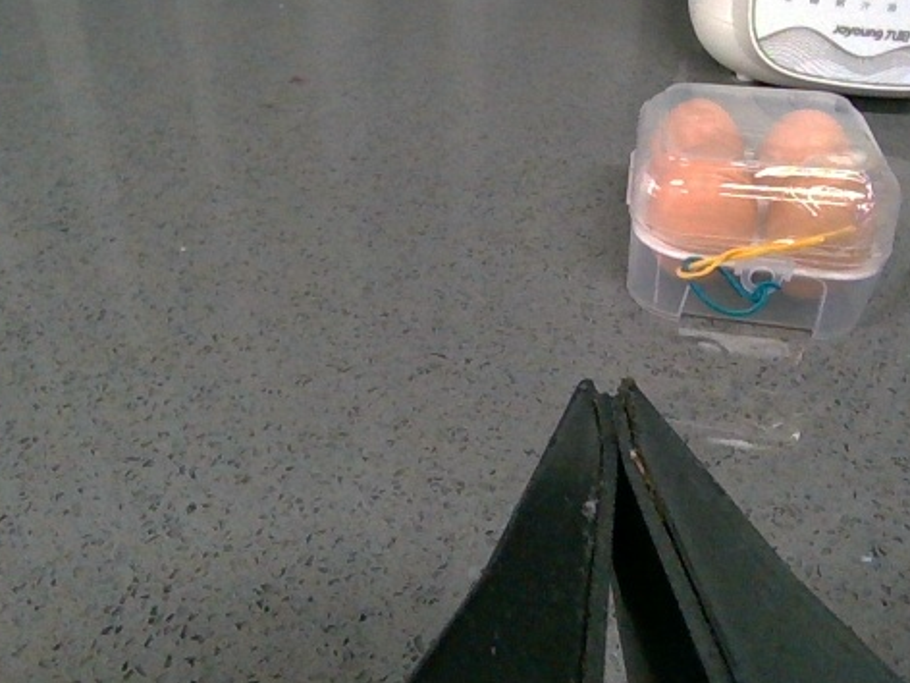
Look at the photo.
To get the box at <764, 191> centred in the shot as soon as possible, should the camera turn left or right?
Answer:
Right.
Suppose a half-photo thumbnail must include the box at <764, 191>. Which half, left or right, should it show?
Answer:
Right.
